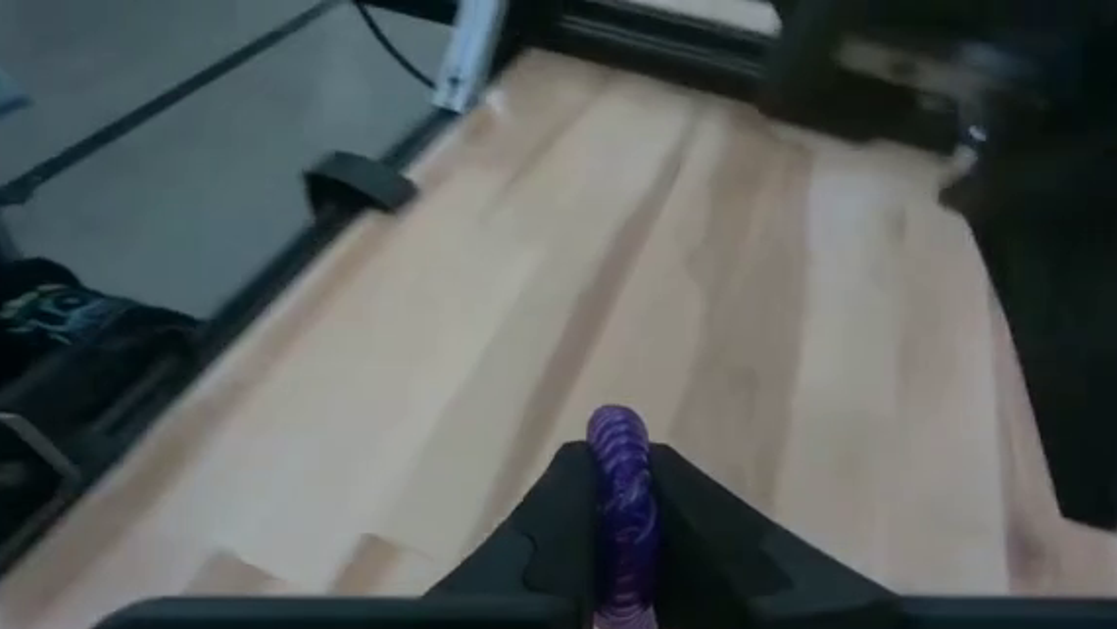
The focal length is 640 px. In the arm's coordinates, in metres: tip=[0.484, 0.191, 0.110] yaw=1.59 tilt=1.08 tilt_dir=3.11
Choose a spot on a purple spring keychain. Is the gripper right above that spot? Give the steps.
Purple spring keychain: pixel (622, 514)
Going straight down, the gripper lands at: (620, 464)
Gap right in the image ≈ -0.002 m
Gap up in the image ≈ -0.016 m
Image right, in the arm's axes = (cos(yaw), sin(yaw)) = (cos(1.59), sin(1.59)) = (-0.019, 1.000)
Image up, in the arm's axes = (-sin(yaw), cos(yaw)) = (-1.000, -0.019)
Move = gap right * image right + gap up * image up = -0.002 * (-0.019, 1.000) + (-0.016) * (-1.000, -0.019) = (0.016, -0.002) m
New position = tip + move = (0.484, 0.191) + (0.016, -0.002) = (0.500, 0.189) m
Length of the move = sqrt(0.016^2 + (-0.002)^2) = 0.016 m
Lined up (within 0.02 m)? 0.016 < 0.02, so yes
